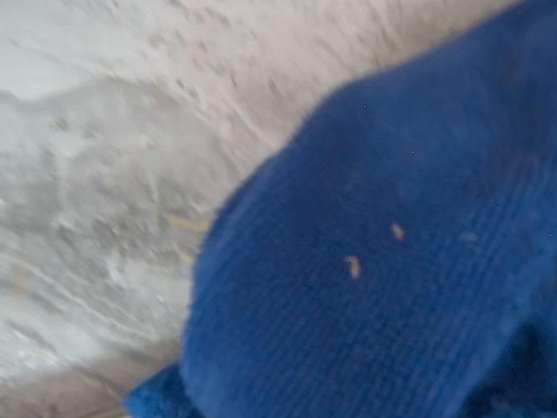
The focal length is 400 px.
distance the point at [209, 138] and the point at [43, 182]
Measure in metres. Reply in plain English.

approx 0.053 m

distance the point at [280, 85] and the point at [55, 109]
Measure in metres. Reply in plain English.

approx 0.067 m

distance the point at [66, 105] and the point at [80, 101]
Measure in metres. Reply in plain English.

approx 0.004 m

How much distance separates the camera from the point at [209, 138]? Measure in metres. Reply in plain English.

Approximately 0.126 m.

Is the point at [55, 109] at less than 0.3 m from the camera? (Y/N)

Y

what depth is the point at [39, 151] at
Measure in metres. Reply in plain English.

0.139 m, roughly.

